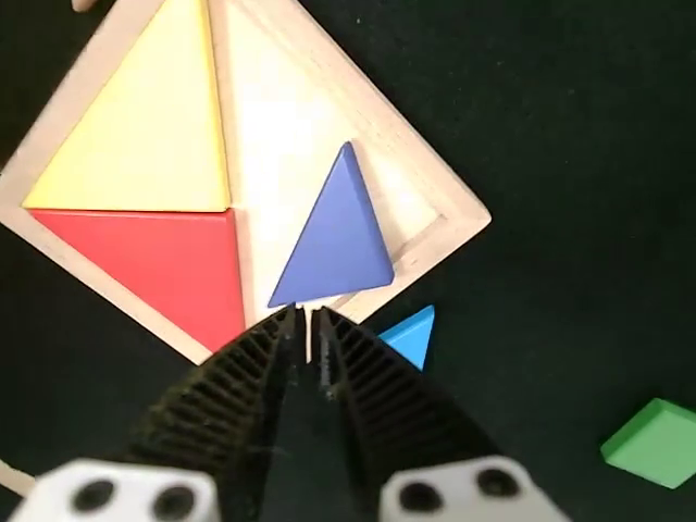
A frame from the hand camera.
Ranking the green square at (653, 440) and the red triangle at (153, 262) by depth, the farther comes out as the green square.
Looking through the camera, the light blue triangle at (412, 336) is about 7.2 inches away.
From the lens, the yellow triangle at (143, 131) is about 6.0 inches away.
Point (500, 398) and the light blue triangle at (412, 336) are 2.2 inches apart.
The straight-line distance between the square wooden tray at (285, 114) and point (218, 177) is 1.2 inches.
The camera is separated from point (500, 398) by 8.1 inches.
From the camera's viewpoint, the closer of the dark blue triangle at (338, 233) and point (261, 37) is point (261, 37).
